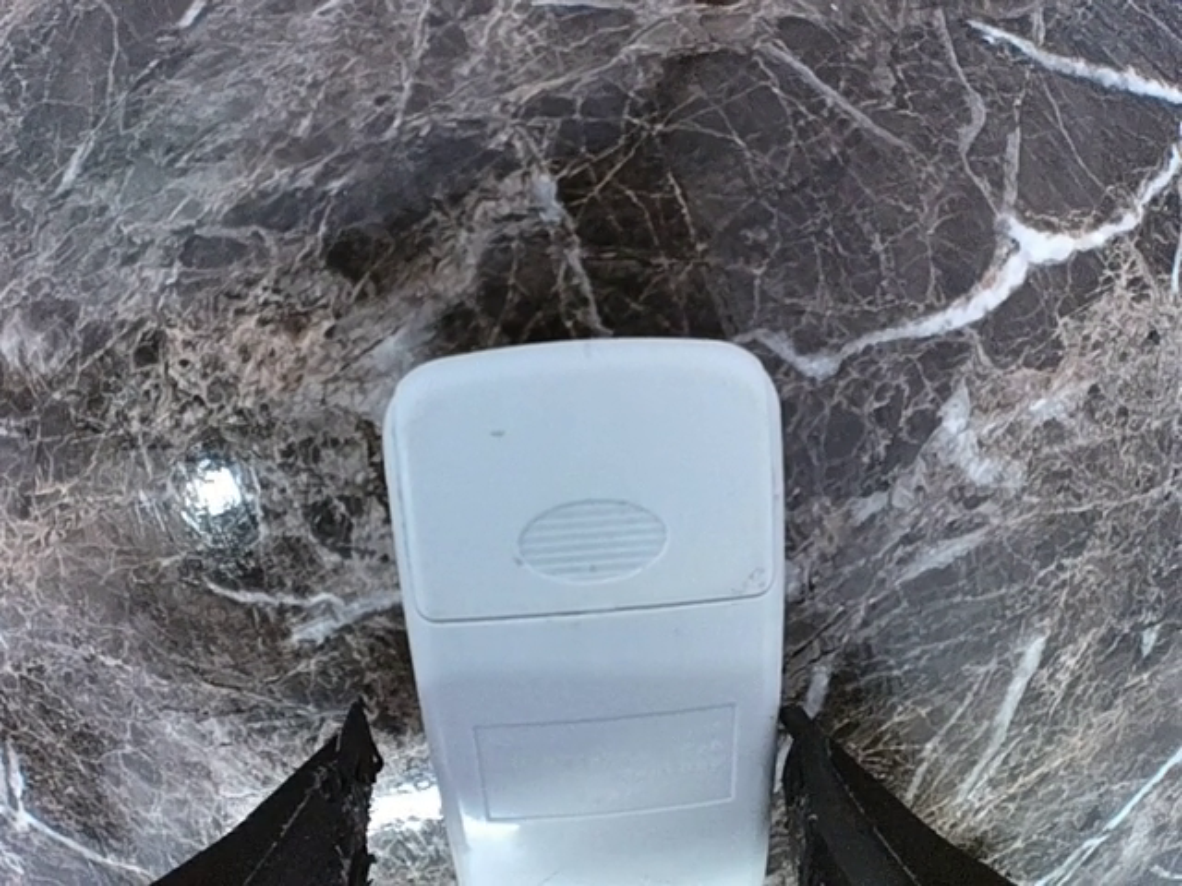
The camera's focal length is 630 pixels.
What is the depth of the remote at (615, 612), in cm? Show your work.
Actual size ~ 5.2 cm
Edge pixels: (405, 612), (782, 612)
Apparent size = 782 - 405 = 377 px
Depth = focal length * actual size / apparent size = 630 * 5.2 / 377 = 8.7 cm
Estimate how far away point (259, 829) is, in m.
0.062
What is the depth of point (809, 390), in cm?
9.7
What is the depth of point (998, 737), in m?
0.107
